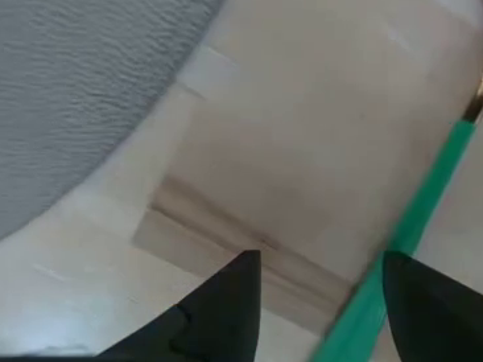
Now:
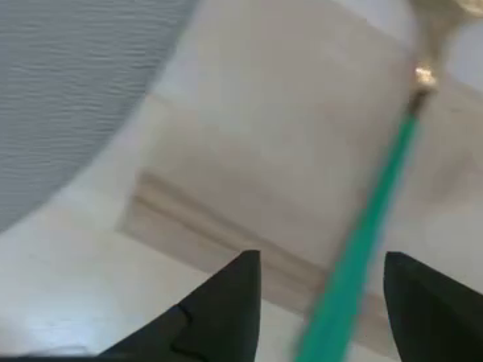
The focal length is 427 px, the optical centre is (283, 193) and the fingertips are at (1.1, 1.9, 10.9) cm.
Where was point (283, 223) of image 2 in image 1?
[313, 234]
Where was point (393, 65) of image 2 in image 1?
[461, 57]
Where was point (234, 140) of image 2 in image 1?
[268, 141]
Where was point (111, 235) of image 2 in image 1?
[124, 247]
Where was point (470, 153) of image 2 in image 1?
out of view
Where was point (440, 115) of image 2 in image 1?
out of view
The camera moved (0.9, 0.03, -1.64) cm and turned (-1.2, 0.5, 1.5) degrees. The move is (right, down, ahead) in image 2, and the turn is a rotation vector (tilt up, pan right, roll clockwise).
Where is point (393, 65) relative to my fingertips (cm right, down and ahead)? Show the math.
In image 1: (461, 57)
Lens distortion: small
Corrected for the turn = (461, 57) rotated by (1.2, -0.5, -1.5) degrees = (454, 43)
Parallax in x = 454 - 393 = 61 px
Pixels from centre = 454 - 283 = 171 px
Depth = (focal length * move right - pixels from centre * move ahead) / parallax = (427 * 0.9 - 171 * (-1.64)) / 61 = (384.3 - (-280.44)) / 61 = 664.74 / 61 = 10.9 cm
Right of the camera = (x - centre x) * depth / focal length = (393 - 283) * 10.9 / 427 = 2.8 cm
Down from the camera = (y - centre y) * depth / focal length = (65 - 193) * 10.9 / 427 = -3.3 cm
Offset = (right, down, depth) - fingertips = (2.8, -3.3, 10.9) - (1.1, 1.9, 10.9) = (1.7, -5.2, 0.0) cm
Would the fingertips close on that exact spot? no
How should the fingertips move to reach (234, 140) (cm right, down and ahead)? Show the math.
In image 1: (268, 141)
Lens distortion: small
Corrected for the turn = (268, 141) rotated by (1.2, -0.5, -1.5) degrees = (263, 132)
Parallax in x = 263 - 234 = 29 px
Pixels from centre = 263 - 283 = -20 px
Depth = (focal length * move right - pixels from centre * move ahead) / parallax = (427 * 0.9 - (-20) * (-1.64)) / 29 = (384.3 - 32.8) / 29 = 351.5 / 29 = 12.1 cm
Right of the camera = (x - centre x) * depth / focal length = (234 - 283) * 12.1 / 427 = -1.4 cm
Down from the camera = (y - centre y) * depth / focal length = (140 - 193) * 12.1 / 427 = -1.5 cm
Offset = (right, down, depth) - fingertips = (-1.4, -1.5, 12.1) - (1.1, 1.9, 10.9) = (-2.5, -3.4, 1.2) cm
Would the fingertips close on that exact spot? no
